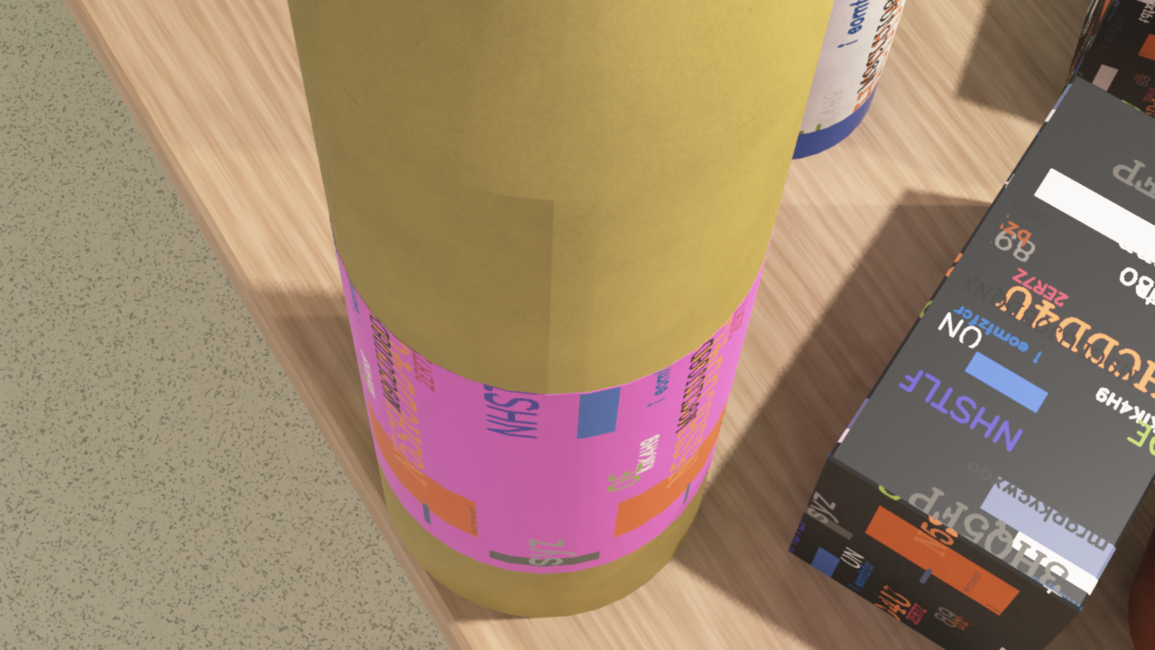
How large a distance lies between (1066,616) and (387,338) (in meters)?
0.175

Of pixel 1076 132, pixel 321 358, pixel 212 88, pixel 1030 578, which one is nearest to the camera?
pixel 1030 578

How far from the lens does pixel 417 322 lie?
1.135ft

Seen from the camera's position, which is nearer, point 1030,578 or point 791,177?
point 1030,578

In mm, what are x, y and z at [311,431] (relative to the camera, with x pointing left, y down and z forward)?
(182, 73, 1308)

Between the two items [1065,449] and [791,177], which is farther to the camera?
[791,177]

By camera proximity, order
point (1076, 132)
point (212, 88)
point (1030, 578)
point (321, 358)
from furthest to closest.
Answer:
point (212, 88)
point (321, 358)
point (1076, 132)
point (1030, 578)

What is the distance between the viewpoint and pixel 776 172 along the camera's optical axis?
0.320 m

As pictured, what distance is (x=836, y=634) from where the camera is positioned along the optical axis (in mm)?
499

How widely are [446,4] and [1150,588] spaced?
274 millimetres

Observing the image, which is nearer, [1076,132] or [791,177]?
[1076,132]

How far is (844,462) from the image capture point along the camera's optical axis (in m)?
0.441

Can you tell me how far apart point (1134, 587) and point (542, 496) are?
176 millimetres

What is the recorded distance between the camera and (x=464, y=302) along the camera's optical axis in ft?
1.071

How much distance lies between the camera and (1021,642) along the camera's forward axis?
463mm

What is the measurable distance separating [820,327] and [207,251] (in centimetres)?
89.3

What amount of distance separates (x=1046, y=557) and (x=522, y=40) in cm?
21.9

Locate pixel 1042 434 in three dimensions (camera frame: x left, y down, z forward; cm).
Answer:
(-10.9, 2.6, 44.5)

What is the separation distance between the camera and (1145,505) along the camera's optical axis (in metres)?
0.516

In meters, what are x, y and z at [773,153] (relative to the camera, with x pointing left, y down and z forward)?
(-0.032, -0.028, 0.309)

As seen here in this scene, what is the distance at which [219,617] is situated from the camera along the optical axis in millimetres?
1253

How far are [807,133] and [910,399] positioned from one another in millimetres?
120

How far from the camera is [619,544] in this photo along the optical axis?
1.488 feet
